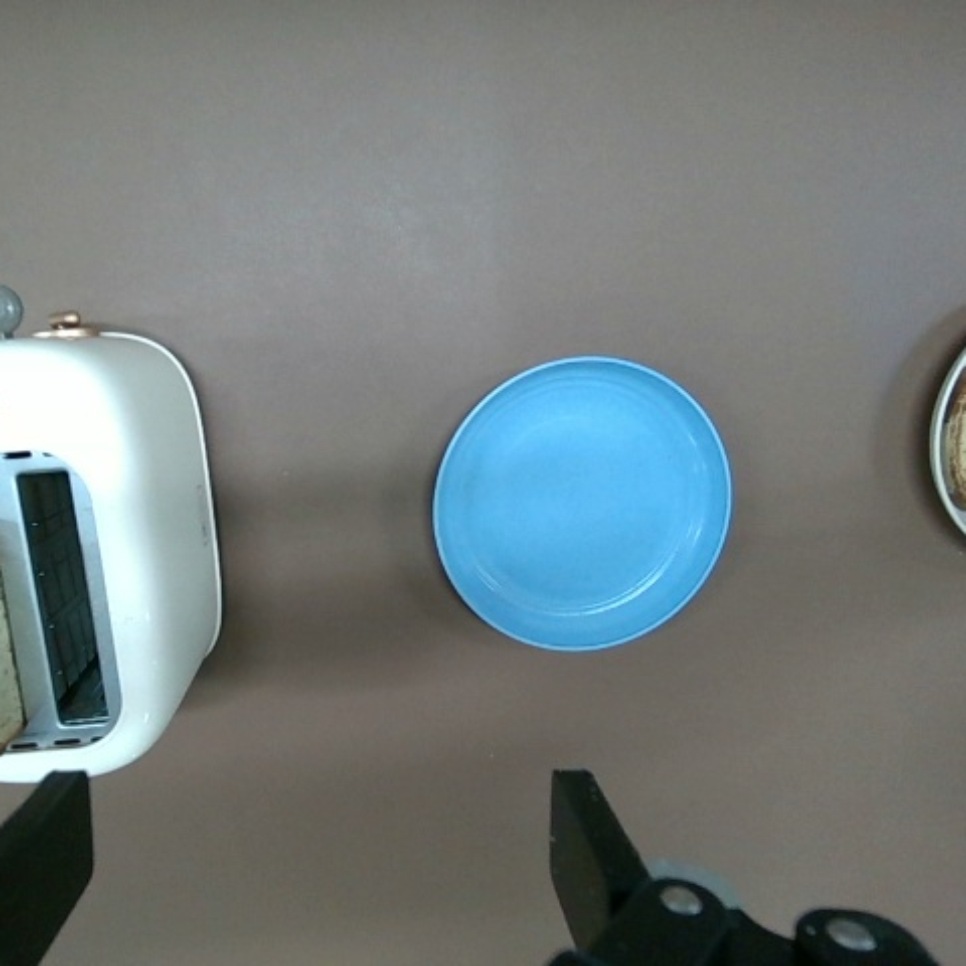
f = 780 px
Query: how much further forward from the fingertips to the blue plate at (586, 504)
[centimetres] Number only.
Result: 37.2
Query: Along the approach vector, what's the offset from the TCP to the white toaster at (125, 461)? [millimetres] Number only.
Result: 210
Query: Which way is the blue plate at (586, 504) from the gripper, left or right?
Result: right
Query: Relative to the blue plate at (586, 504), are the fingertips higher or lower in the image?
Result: lower
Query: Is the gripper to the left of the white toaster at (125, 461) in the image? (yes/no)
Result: no
